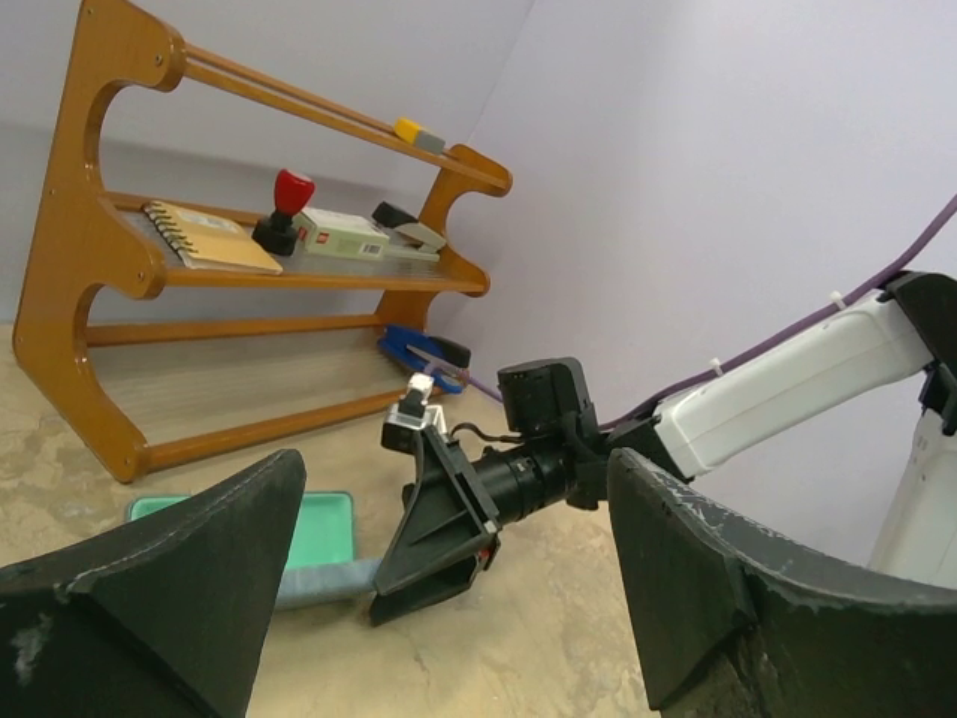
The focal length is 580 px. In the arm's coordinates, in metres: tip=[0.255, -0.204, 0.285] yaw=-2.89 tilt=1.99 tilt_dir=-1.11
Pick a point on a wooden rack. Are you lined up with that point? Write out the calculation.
Wooden rack: pixel (91, 247)
Going straight down, the gripper lands: below the image
Error right in the image ≈ -0.250 m
Error up in the image ≈ 0.297 m
Image right, in the arm's axes = (cos(yaw), sin(yaw)) = (cos(-2.89), sin(-2.89)) = (-0.969, -0.249)
Image up, in the arm's axes = (-sin(yaw), cos(yaw)) = (0.249, -0.969)
Move = error right · image right + error up · image up = -0.250 · (-0.969, -0.249) + 0.297 · (0.249, -0.969) = (0.316, -0.226) m
New position = tip + move = (0.255, -0.204) + (0.316, -0.226) = (0.571, -0.430) m
Distance to move = √(0.316² + (-0.226)²) = 0.388 m
Lined up (within 0.02 m)? 0.388 ≥ 0.02, so no
